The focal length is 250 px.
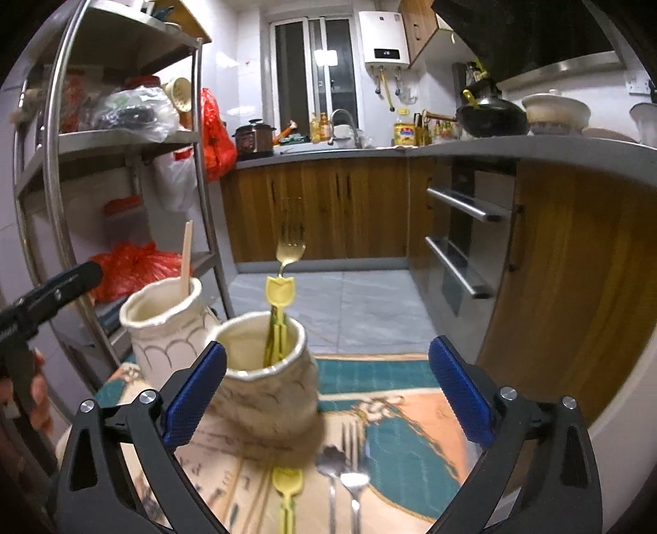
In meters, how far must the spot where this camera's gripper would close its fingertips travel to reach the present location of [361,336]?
1.018

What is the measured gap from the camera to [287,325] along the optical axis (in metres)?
0.205

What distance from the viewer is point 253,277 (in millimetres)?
1705

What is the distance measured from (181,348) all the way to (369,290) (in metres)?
1.347

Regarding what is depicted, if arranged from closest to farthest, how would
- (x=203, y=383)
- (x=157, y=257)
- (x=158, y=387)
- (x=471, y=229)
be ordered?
1. (x=203, y=383)
2. (x=158, y=387)
3. (x=157, y=257)
4. (x=471, y=229)

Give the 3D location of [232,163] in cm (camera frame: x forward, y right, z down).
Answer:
(131.6, -57.3, -63.7)

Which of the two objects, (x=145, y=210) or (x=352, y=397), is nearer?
(x=352, y=397)

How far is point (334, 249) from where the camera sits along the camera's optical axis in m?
1.634

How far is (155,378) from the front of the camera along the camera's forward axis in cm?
15.7

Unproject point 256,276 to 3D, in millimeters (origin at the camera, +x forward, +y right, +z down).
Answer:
(1732, -518, 34)

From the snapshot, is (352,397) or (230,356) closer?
(230,356)

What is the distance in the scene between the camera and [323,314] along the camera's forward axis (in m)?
1.276

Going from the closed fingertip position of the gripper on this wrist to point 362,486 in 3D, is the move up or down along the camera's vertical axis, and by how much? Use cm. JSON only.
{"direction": "down", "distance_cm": 13.4}

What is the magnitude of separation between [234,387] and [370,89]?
215.9 centimetres

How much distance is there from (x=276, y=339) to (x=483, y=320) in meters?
0.607

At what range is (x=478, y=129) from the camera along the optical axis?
0.780 metres

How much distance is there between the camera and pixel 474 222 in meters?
0.630

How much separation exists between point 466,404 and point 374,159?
1.498 m

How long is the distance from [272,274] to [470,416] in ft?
5.675

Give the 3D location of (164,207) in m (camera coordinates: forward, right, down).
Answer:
(0.945, -0.753, -0.290)

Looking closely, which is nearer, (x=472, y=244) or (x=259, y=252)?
(x=472, y=244)

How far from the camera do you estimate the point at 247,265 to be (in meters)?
1.736

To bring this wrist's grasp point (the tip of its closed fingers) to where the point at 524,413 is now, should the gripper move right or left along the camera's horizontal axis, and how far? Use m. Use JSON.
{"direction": "right", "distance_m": 0.057}

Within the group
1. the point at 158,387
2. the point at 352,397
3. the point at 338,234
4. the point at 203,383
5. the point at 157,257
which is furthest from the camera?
the point at 338,234

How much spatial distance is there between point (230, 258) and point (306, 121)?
1304 mm

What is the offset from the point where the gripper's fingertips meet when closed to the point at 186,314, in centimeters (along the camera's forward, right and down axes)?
(3.6, -10.8, -0.5)

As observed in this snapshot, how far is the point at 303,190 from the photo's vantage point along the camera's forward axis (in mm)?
1484
